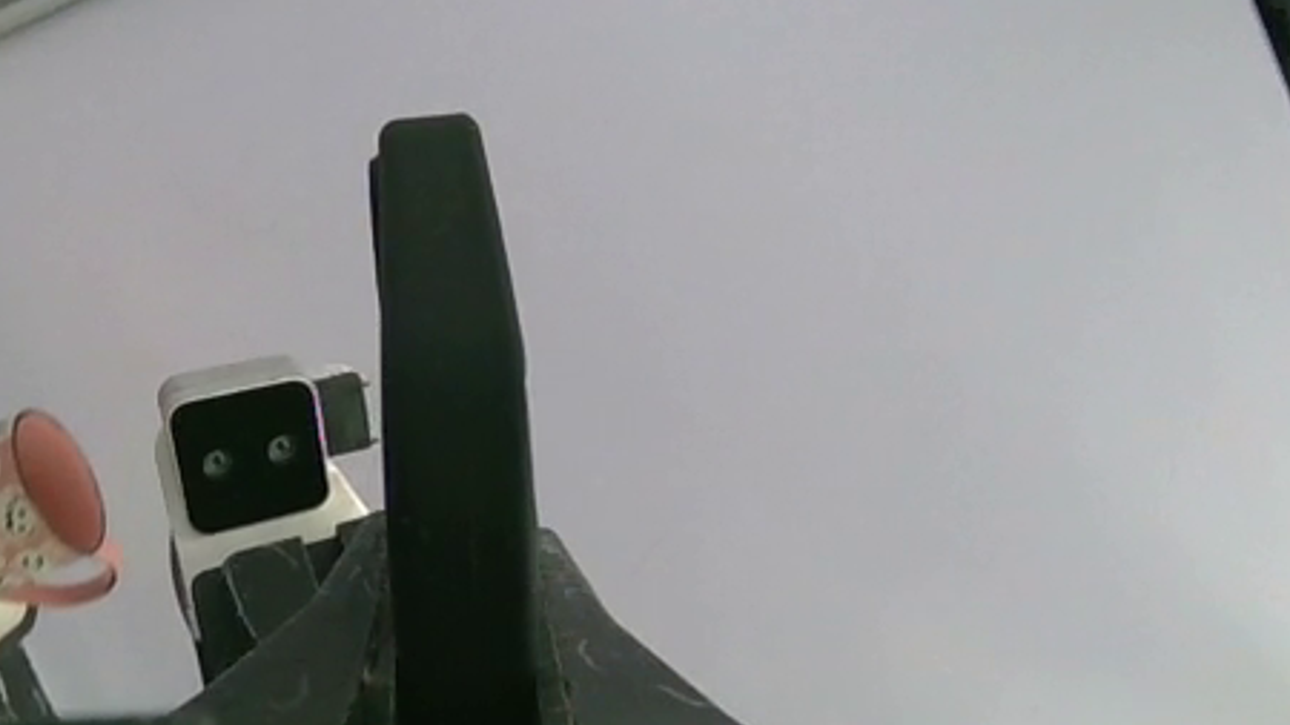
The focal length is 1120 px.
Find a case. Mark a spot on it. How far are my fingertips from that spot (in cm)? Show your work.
Where the fingertips would meet: pixel (480, 551), depth ~ 14.9 cm
Case: pixel (448, 368), depth ~ 9.2 cm
Forward = object depth - fingertip depth = 9.2 - 14.9 = -5.7 cm
Right of the fingertips ~ -0.2 cm
Down from the fingertips ~ -2.2 cm
Total distance = sqrt(forward**2 + right**2 + down**2) = sqrt((-5.7)**2 + (-0.2)**2 + (-2.2)**2) = 6.1 cm
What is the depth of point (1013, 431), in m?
0.78
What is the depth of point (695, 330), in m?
0.78
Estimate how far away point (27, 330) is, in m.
0.80
